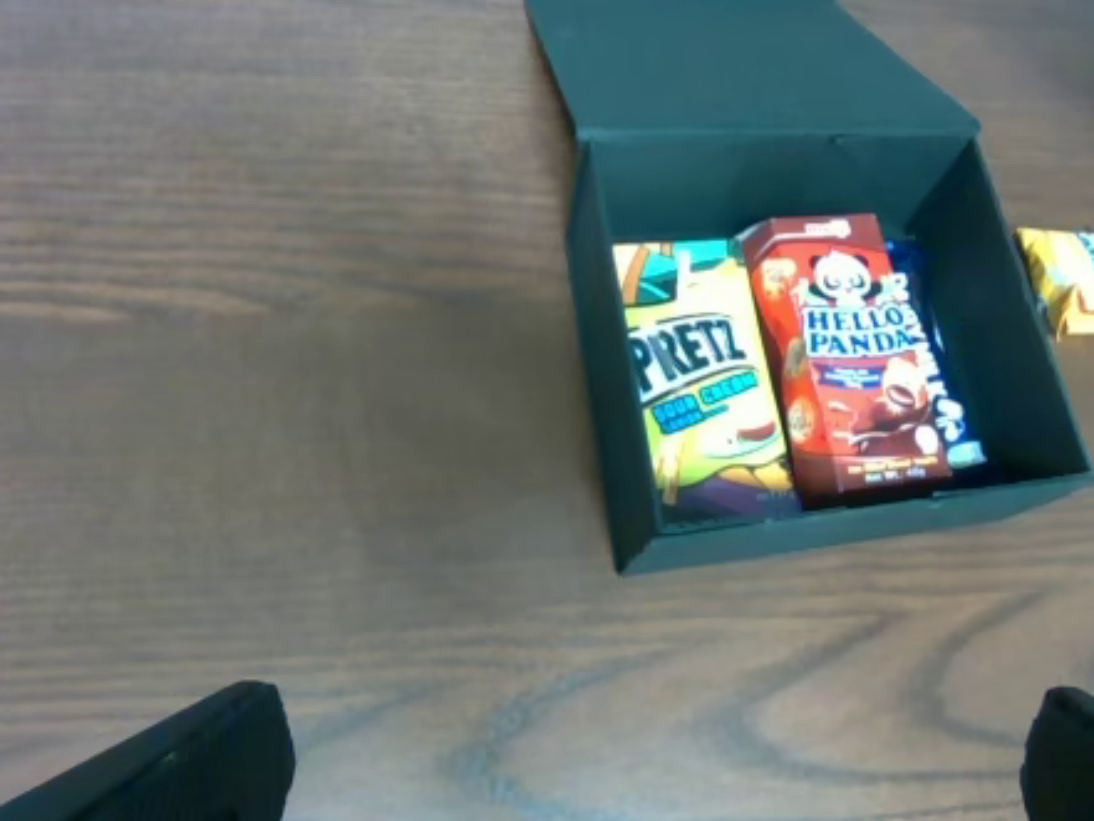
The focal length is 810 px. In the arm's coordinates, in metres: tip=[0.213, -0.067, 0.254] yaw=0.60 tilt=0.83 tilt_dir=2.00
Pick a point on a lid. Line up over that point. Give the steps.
Lid: pixel (671, 63)
Where the gripper would land: (525, 740)
Error right in the picture ≈ 0.048 m
Error up in the picture ≈ 0.327 m
Picture right, in the arm's axes = (cos(yaw), sin(yaw)) = (cos(0.60), sin(0.60)) = (0.825, 0.565)
Picture up, in the arm's axes = (-sin(yaw), cos(yaw)) = (-0.565, 0.825)
Move = error right * picture right + error up * picture up = 0.048 * (0.825, 0.565) + 0.327 * (-0.565, 0.825) = (-0.145, 0.297) m
Target = tip + move = (0.213, -0.067) + (-0.145, 0.297) = (0.068, 0.230) m
Length of the move = sqrt((-0.145)^2 + 0.297^2) = 0.331 m
Lined up before the move (within 0.02 m)? 0.331 >= 0.02, so no
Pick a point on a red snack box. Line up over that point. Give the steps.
Red snack box: pixel (852, 358)
Where the gripper would land: (525, 740)
Error right in the picture ≈ 0.135 m
Error up in the picture ≈ 0.168 m
Picture right, in the arm's axes = (cos(yaw), sin(yaw)) = (cos(0.60), sin(0.60)) = (0.825, 0.565)
Picture up, in the arm's axes = (-sin(yaw), cos(yaw)) = (-0.565, 0.825)
Move = error right * picture right + error up * picture up = 0.135 * (0.825, 0.565) + 0.168 * (-0.565, 0.825) = (0.016, 0.215) m
Target = tip + move = (0.213, -0.067) + (0.016, 0.215) = (0.229, 0.148) m
Length of the move = sqrt(0.016^2 + 0.215^2) = 0.216 m
Lined up before the move (within 0.02 m)? 0.216 >= 0.02, so no
